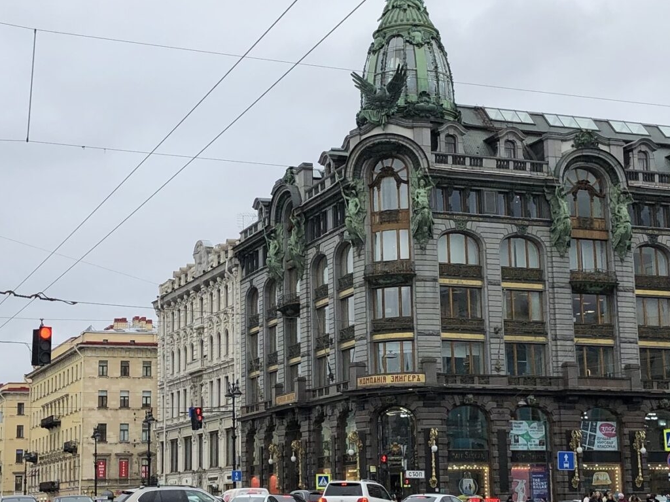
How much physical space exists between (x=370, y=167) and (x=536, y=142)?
10979 mm

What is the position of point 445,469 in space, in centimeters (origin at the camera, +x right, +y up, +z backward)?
(565, -1117, -6210)

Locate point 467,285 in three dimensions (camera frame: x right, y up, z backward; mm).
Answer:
(7075, -1877, -65209)

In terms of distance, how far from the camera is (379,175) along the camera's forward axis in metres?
65.4

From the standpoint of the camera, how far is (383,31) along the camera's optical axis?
230 feet

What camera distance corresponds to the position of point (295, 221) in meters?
73.5

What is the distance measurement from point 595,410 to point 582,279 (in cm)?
725

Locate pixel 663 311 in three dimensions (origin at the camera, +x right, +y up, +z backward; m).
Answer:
(18.86, -3.48, -70.28)

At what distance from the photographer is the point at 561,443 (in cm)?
6491

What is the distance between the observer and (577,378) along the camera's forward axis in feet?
217

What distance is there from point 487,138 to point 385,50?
7735 mm

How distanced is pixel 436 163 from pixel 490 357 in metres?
10.8

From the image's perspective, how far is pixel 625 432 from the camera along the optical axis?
66708 mm

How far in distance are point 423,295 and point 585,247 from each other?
1102cm

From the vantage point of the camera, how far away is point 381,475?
61853mm

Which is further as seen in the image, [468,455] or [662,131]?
[662,131]

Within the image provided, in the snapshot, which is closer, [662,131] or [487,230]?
[487,230]

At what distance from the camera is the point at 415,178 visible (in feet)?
211

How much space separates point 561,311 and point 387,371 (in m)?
10.8

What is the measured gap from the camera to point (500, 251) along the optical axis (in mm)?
66589
